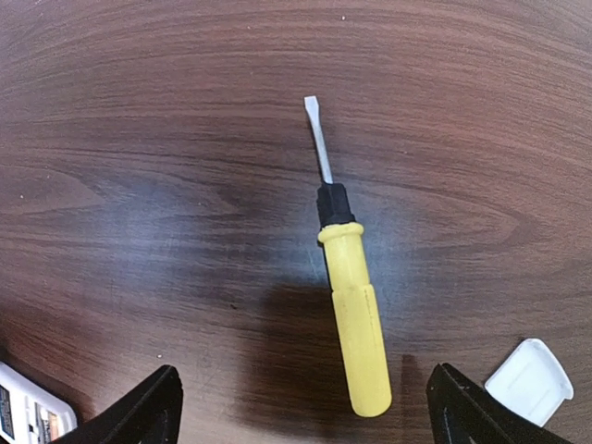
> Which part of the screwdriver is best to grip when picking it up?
Its handle, not the tip
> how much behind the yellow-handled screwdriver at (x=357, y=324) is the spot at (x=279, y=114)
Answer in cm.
around 4.2 centimeters
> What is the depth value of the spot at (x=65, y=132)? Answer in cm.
around 17.0 centimeters
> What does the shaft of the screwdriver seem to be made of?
It seems to be made of metal.
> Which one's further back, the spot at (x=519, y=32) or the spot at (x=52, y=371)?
the spot at (x=519, y=32)
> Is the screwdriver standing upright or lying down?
Lying down
